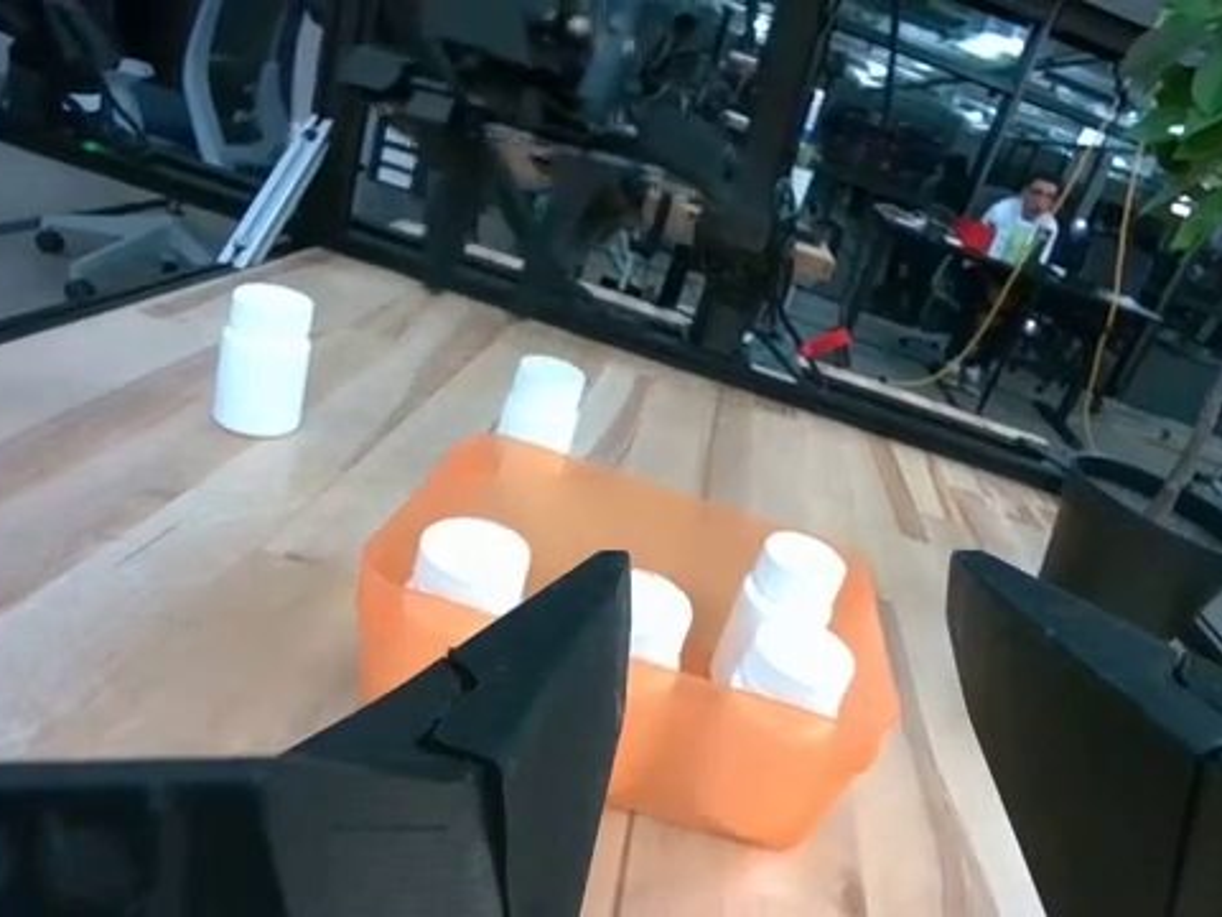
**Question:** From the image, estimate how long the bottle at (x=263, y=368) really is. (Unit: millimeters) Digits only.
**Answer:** 76

